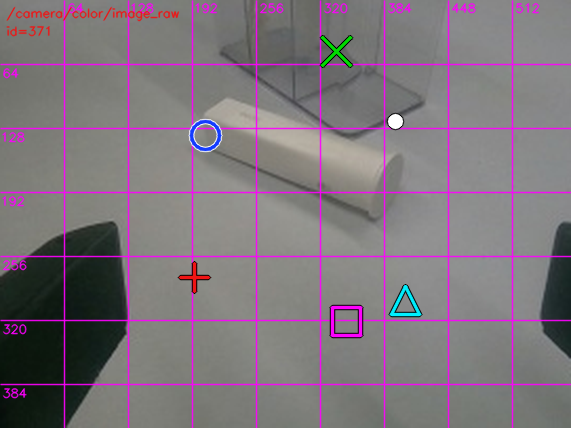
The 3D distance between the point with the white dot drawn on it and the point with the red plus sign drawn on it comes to one hundred thirty-two millimetres.
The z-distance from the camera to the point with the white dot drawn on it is two hundred thirty-three millimetres.
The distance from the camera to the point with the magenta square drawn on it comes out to one hundred fifty millimetres.
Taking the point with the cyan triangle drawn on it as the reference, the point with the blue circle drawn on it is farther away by fifty-six millimetres.
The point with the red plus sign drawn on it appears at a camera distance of one hundred sixty-four millimetres.
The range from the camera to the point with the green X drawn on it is one hundred ninety-five millimetres.
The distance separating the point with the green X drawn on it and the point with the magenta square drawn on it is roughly one hundred fourteen millimetres.
